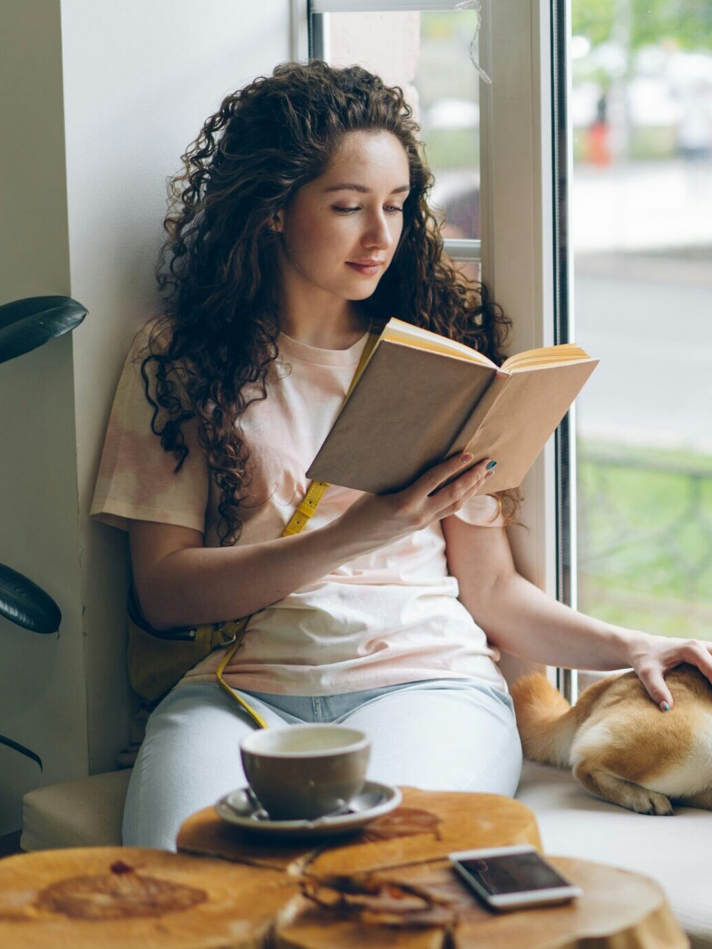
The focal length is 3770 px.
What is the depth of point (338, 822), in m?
3.173
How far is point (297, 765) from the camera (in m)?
3.145
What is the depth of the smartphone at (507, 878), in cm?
309.2
